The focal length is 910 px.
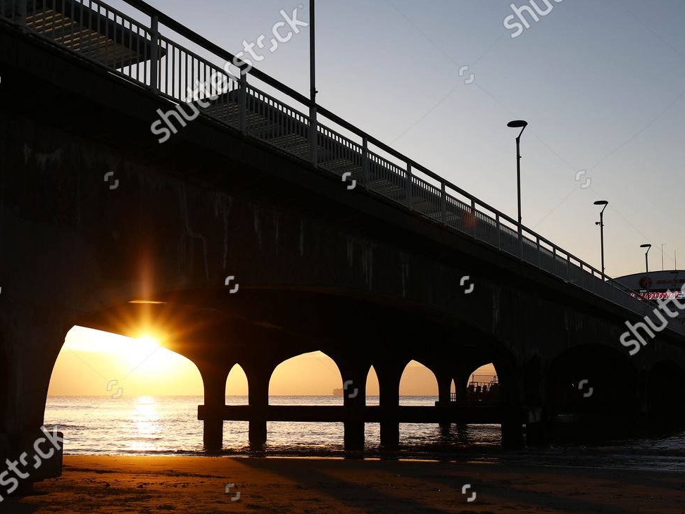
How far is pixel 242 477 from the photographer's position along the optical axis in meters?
19.5

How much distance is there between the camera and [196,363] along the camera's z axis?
138 ft

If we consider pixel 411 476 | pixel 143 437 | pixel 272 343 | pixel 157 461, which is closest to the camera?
pixel 411 476

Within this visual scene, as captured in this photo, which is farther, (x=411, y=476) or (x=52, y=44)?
(x=411, y=476)

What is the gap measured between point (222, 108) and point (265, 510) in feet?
28.3

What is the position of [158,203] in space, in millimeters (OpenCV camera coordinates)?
(-3274, -960, 16267)

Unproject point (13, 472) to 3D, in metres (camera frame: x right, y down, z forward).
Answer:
(-4.67, 3.07, 13.20)

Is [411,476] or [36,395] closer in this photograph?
[36,395]

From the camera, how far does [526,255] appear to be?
35.8m

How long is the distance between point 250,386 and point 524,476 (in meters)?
23.0

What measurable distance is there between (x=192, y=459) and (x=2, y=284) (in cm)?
1613

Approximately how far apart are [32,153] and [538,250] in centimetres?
2688

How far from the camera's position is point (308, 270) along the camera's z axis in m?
21.5

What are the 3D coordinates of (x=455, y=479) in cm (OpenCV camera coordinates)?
(243, 477, 1947)

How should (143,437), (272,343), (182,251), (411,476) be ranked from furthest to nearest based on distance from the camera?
(143,437)
(272,343)
(411,476)
(182,251)

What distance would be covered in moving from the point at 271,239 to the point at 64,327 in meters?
6.73

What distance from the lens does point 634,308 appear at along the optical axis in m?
52.9

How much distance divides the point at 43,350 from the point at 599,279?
3626 centimetres

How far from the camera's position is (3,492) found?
13.2 m

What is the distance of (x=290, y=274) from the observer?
67.6 feet

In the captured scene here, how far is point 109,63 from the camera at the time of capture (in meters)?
15.2

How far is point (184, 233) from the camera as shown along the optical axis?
16874 mm

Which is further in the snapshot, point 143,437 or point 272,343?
point 143,437
